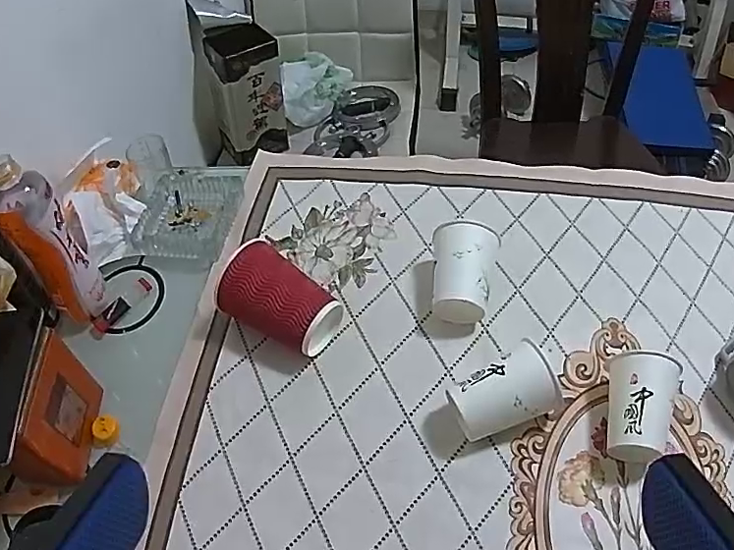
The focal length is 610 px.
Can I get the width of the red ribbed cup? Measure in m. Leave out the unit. 0.067
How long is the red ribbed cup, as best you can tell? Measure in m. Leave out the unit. 0.131
